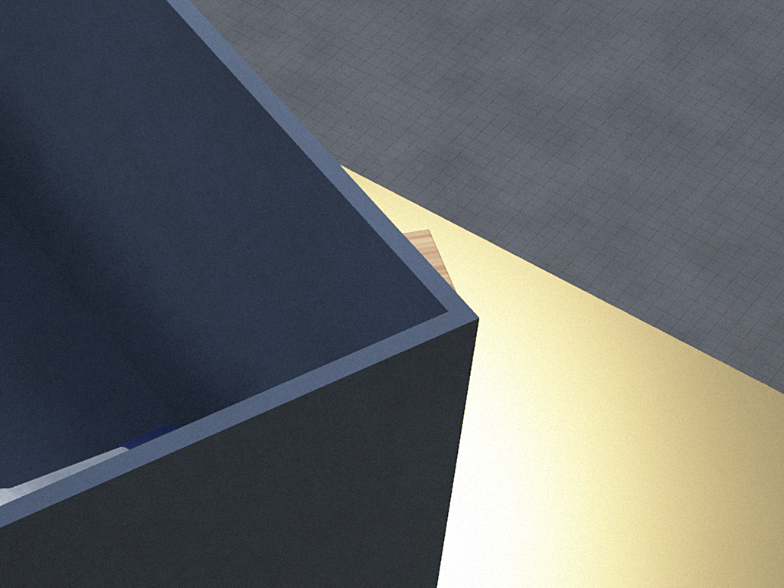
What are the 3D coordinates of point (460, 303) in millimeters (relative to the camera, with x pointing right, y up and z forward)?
(18, -2, 686)

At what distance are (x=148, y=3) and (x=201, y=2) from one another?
1518mm

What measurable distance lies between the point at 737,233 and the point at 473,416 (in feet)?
4.177

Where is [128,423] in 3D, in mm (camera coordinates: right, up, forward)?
(-86, -42, 869)

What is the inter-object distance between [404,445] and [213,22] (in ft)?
5.215

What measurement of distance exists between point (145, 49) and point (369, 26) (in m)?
1.499

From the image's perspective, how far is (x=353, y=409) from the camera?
67.7 cm

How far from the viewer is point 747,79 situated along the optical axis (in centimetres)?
226.8

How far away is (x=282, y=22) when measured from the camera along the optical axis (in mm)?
2268

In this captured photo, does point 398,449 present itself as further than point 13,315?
No

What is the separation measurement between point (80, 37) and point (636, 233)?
133.3 centimetres

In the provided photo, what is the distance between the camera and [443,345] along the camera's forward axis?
682mm

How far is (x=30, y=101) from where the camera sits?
879 millimetres

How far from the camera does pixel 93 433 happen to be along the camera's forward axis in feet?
2.837

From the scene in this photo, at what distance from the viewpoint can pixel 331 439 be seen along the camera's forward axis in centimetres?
68.0

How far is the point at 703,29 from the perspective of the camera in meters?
2.310

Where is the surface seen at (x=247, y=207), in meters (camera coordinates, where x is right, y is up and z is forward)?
(-0.041, 0.025, 0.764)

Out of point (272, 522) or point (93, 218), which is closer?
point (272, 522)

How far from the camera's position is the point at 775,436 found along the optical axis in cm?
89.4

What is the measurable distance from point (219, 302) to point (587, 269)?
1301mm
